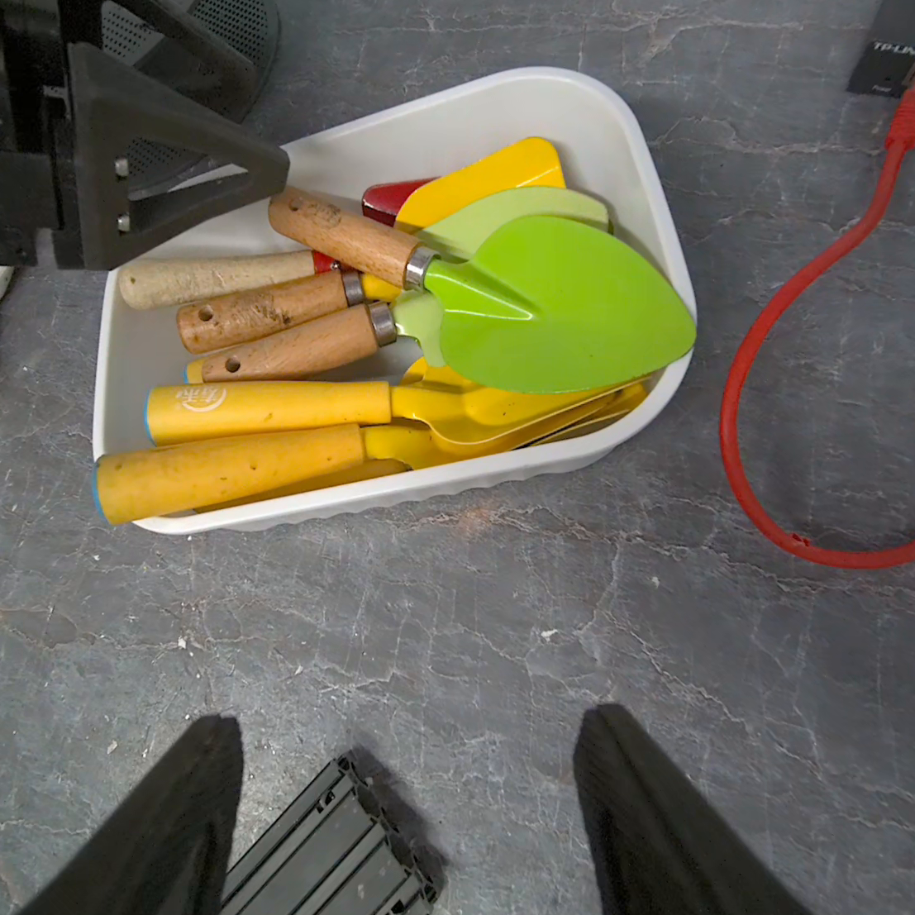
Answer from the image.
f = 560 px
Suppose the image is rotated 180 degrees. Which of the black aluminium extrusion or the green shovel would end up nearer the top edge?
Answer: the black aluminium extrusion
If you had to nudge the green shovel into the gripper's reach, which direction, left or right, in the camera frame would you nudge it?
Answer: left
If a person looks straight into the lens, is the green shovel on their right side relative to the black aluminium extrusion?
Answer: no
